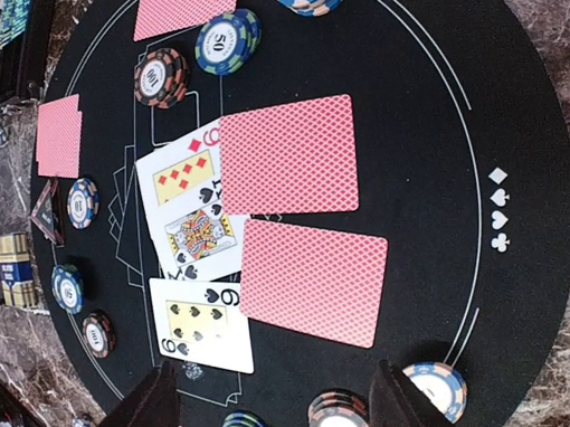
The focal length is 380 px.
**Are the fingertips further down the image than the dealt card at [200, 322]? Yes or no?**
yes

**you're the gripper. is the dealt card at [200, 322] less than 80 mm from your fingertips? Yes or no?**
no

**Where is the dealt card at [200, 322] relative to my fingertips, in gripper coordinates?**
52 mm to the left, then 105 mm down, then 128 mm forward

